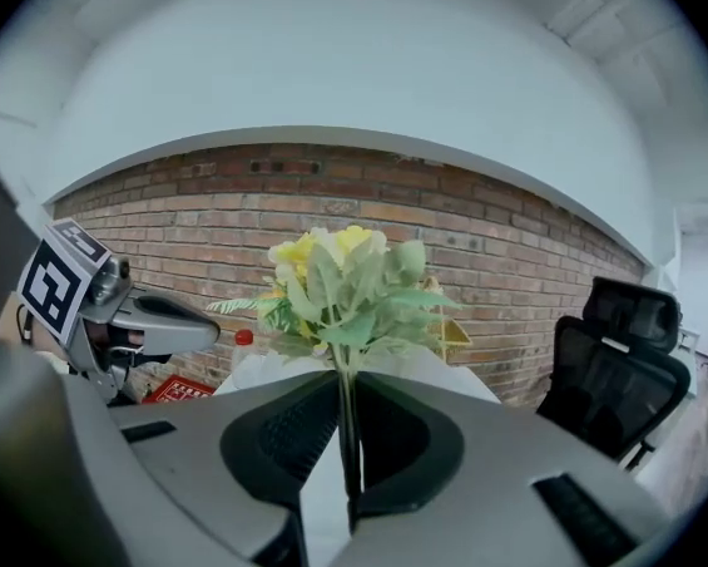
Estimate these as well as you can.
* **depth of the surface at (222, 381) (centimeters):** 62.0
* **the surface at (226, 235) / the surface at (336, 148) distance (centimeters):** 43.5
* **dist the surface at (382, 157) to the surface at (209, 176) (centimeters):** 56.7
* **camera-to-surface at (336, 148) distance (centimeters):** 48.3
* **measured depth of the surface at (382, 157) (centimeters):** 49.3
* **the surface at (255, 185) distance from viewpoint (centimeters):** 49.6
